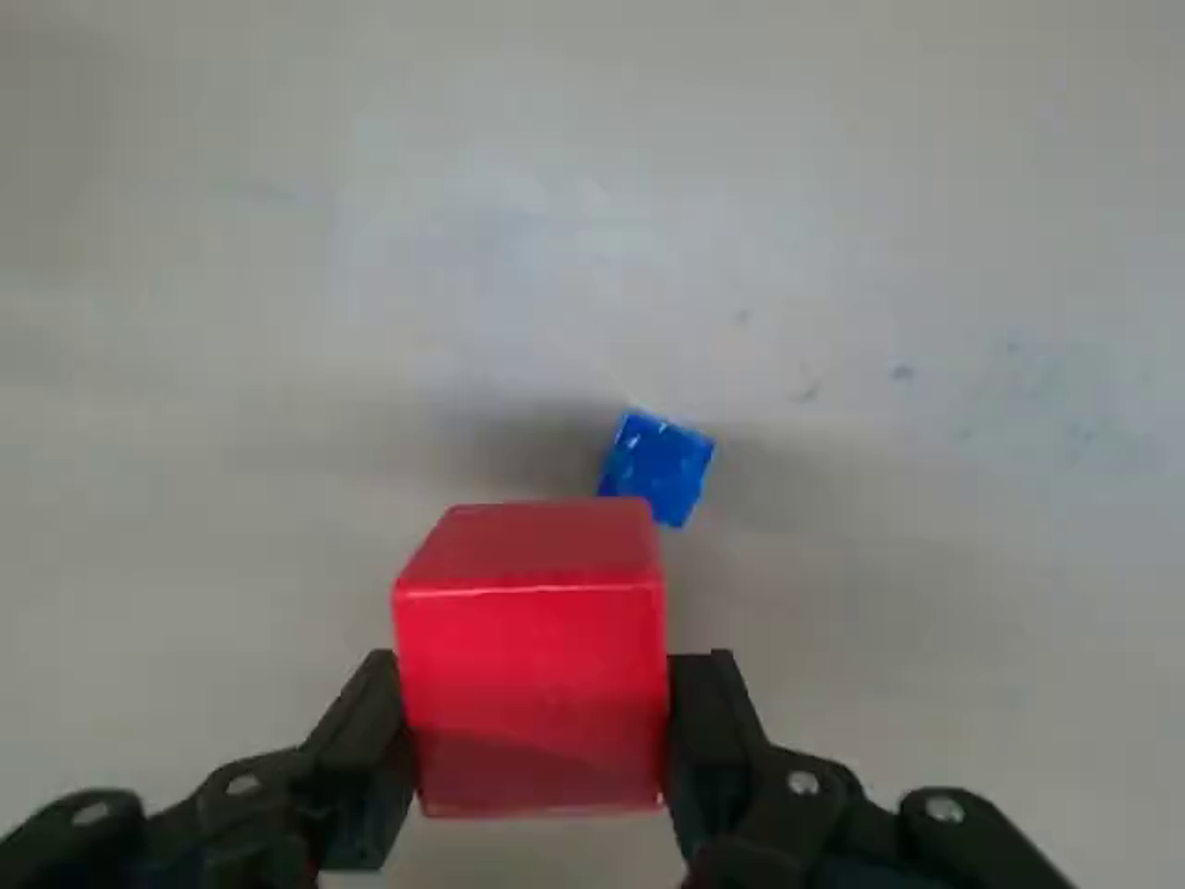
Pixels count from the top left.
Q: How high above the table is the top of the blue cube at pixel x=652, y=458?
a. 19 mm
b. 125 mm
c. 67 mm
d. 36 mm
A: d. 36 mm
